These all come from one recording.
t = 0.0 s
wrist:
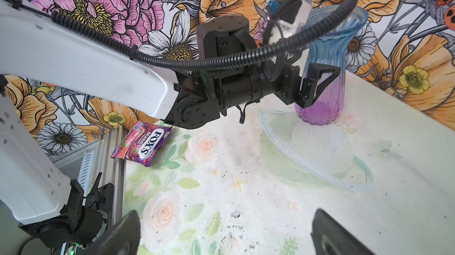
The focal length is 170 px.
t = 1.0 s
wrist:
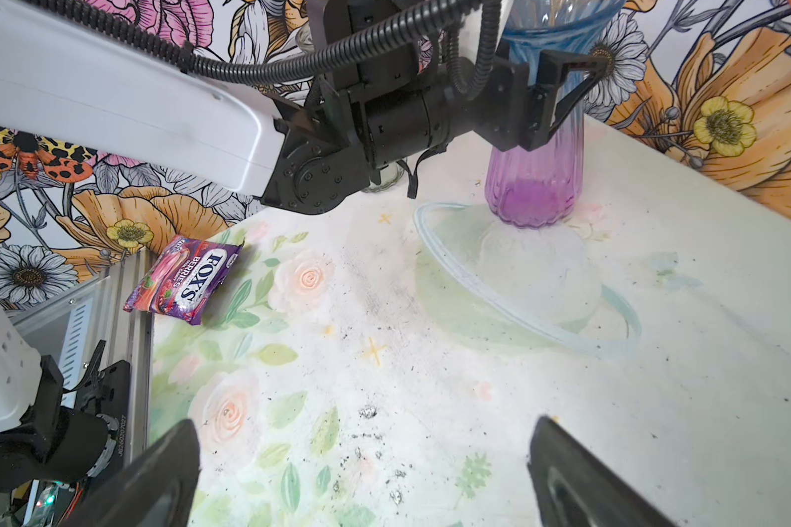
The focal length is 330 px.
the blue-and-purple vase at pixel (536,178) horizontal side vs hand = right
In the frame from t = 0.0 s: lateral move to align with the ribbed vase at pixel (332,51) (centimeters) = right 19.1
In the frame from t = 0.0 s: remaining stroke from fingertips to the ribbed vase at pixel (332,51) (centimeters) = 26.2
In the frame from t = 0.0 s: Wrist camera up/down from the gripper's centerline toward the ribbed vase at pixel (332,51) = up
